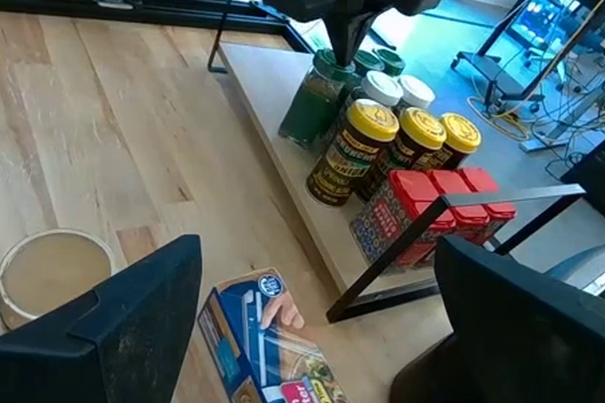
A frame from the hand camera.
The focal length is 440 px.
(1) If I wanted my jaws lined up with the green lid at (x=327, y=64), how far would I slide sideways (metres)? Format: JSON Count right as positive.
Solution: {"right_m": 0.038}
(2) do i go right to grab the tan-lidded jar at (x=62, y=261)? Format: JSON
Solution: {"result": false}
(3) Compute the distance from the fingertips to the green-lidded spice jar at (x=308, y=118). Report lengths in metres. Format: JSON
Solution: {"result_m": 0.400}
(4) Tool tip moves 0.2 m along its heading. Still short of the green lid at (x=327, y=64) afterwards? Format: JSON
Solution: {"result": true}
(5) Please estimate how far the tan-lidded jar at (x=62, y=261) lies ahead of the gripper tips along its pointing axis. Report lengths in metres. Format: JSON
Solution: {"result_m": 0.116}
